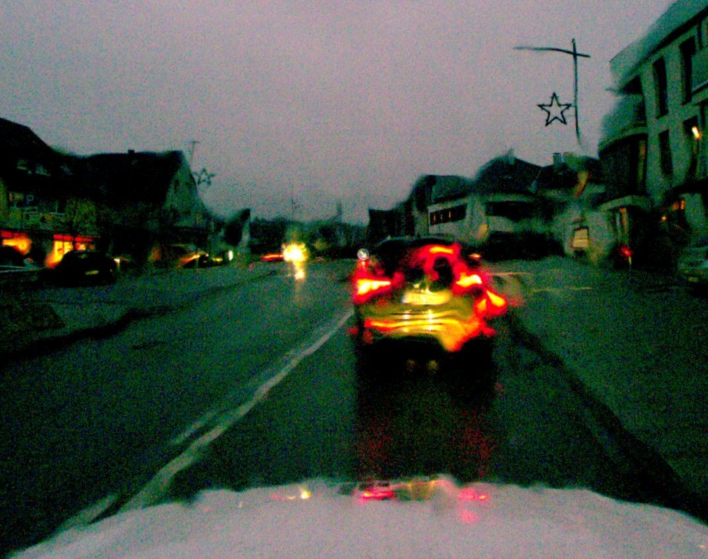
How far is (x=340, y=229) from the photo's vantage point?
1019 inches

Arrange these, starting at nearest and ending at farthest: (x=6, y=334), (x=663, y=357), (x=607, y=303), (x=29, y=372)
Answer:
(x=663, y=357) → (x=29, y=372) → (x=6, y=334) → (x=607, y=303)

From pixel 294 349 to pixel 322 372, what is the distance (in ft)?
5.90

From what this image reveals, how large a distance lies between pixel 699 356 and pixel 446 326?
3.03 m

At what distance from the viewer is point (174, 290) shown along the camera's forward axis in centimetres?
2089

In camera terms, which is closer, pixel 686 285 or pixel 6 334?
pixel 6 334

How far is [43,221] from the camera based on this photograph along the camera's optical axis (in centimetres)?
2870

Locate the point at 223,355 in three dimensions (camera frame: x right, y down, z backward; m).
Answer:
(-1.82, 1.04, -9.13)

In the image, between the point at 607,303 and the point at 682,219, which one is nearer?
the point at 607,303

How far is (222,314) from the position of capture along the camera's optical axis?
14.1 metres

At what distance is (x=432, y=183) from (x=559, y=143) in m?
16.5

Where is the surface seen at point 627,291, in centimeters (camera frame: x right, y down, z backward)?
(681, 29, -1562)

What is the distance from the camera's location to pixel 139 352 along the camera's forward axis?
9483 mm

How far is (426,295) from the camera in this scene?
7.75 m

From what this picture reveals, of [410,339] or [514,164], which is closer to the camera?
[410,339]

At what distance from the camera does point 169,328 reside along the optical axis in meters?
12.1

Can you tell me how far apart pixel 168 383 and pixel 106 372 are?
4.01ft

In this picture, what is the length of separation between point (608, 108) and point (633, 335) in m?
14.8

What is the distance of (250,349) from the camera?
971cm

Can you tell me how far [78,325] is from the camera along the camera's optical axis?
11641mm

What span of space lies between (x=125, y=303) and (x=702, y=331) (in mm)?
13010

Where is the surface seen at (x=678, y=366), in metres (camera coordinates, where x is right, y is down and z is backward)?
(3.63, 0.96, -7.05)

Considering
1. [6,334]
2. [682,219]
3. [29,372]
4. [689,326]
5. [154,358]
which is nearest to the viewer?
[29,372]
